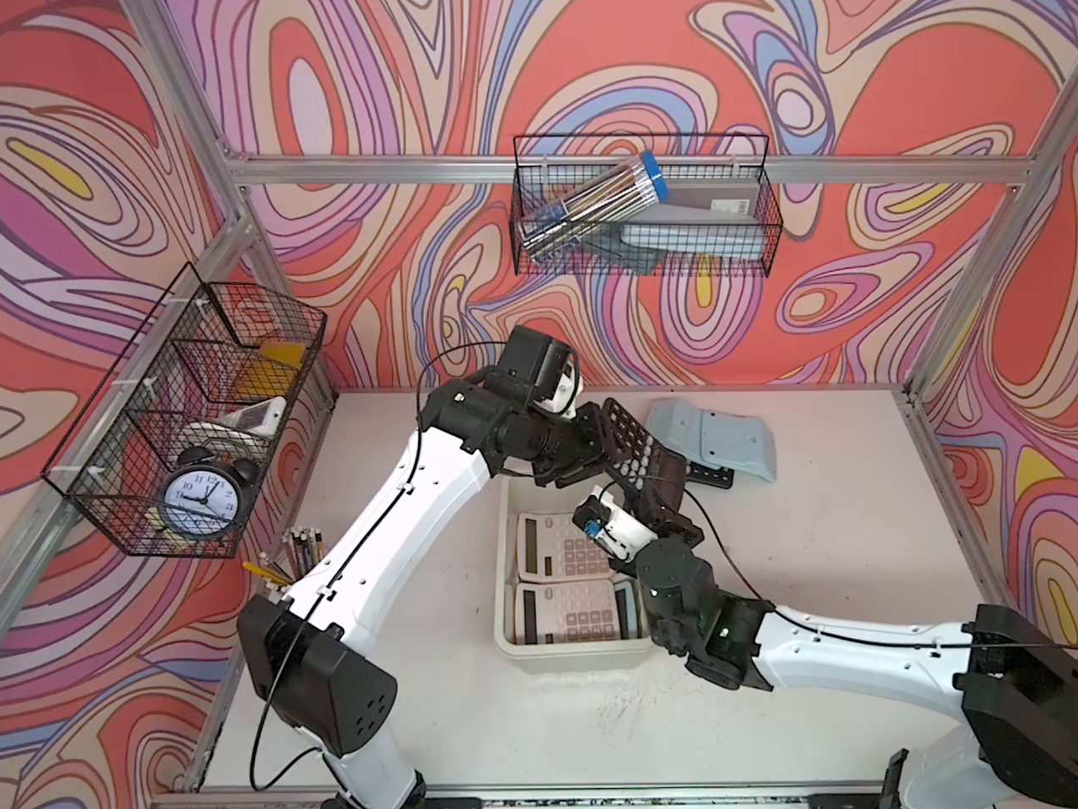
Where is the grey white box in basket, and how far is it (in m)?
(697, 215), 0.899 m
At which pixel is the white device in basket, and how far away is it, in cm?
(263, 417), 74.1 cm
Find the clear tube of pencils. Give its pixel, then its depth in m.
(619, 194), 0.799 m
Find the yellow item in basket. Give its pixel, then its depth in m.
(270, 374), 0.796 m
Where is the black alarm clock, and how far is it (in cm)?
(204, 497), 68.7 cm
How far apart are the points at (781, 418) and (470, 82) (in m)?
0.77
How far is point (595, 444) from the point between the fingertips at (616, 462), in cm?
10.8
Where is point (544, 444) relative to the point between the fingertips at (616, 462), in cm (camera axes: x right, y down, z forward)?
-7.8, -2.1, -13.7
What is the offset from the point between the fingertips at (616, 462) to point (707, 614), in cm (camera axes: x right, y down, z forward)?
8.4, 14.6, -15.2
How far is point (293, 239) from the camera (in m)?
1.01
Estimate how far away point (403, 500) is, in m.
0.49
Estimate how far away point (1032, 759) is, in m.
0.43
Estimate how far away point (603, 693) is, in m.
0.86
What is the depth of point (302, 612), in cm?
44.3
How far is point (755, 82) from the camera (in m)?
0.85
